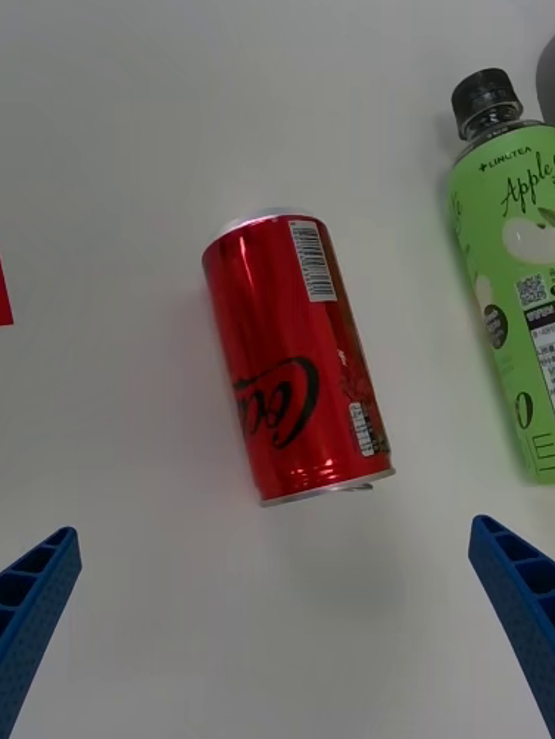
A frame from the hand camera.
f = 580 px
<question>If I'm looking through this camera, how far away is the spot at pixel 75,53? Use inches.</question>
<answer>10.3</answer>
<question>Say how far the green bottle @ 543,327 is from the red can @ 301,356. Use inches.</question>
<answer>4.7</answer>
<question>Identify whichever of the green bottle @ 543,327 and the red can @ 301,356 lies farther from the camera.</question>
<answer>green bottle</answer>
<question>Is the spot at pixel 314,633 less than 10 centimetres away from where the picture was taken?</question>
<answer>no</answer>
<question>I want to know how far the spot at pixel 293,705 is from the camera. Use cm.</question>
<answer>21.5</answer>
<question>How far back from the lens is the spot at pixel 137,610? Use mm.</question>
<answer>206</answer>
